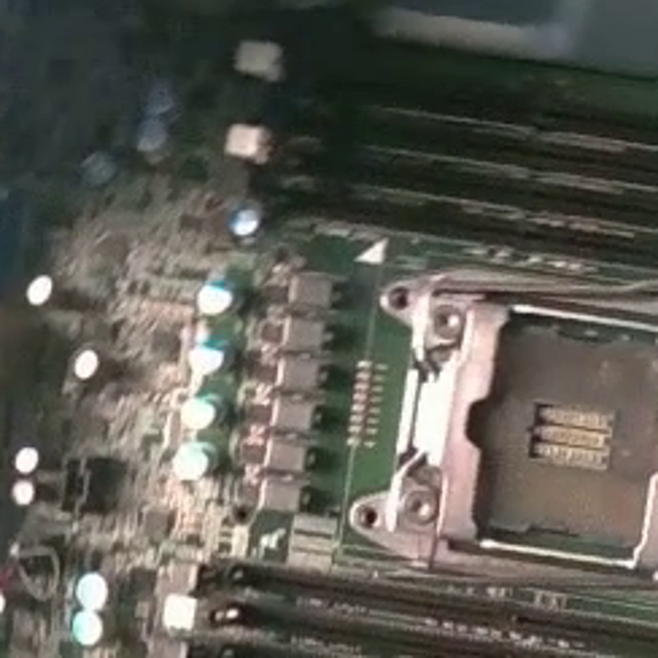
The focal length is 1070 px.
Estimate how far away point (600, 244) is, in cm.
26.6
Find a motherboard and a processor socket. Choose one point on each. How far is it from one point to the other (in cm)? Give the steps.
Motherboard: pixel (516, 459), depth ≈ 27.0 cm
Processor socket: pixel (575, 419), depth ≈ 27.1 cm
Gap in the image plane ≈ 1.8 cm
Depth gap = 27.1 - 27.0 = 0.1 cm
Straight-line distance = √(gap in the image plane² + depth gap²) = √(1.8² + 0.1²) = 1.8 cm
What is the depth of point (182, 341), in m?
0.28
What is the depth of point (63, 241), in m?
0.28
